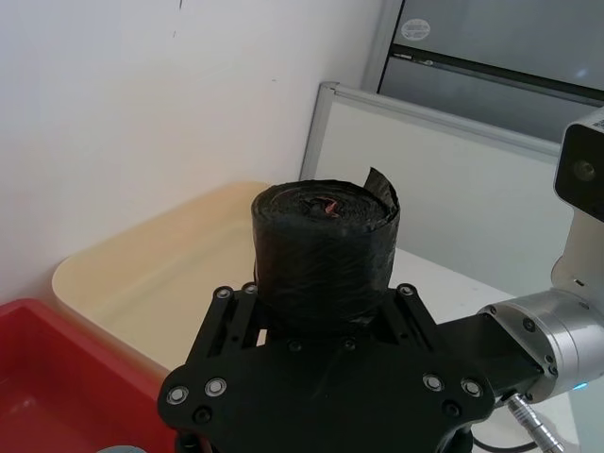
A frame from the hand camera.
Estimate the camera's range to the spot at (x=220, y=17). (Unit: cm) Roughly is fine. Use a full sentence. The spot at (x=220, y=17) lies at roughly 44 centimetres from the camera.
Which is closer to where the photo was taken from, the bag at (x=326, y=249) or the spot at (x=112, y=140)? Use a full sentence. Of the spot at (x=112, y=140) and the bag at (x=326, y=249), the one nearer the lens is the bag at (x=326, y=249).
How far are the spot at (x=538, y=207) and the bag at (x=326, y=249) from each other (cm)? Roughly is fine. Use a full sentence. The spot at (x=538, y=207) and the bag at (x=326, y=249) sit about 72 centimetres from each other.
What's the camera depth reading for the spot at (x=77, y=259) (cm)? Roughly is fine. Use a full sentence. The camera sees the spot at (x=77, y=259) at a depth of 37 centimetres.
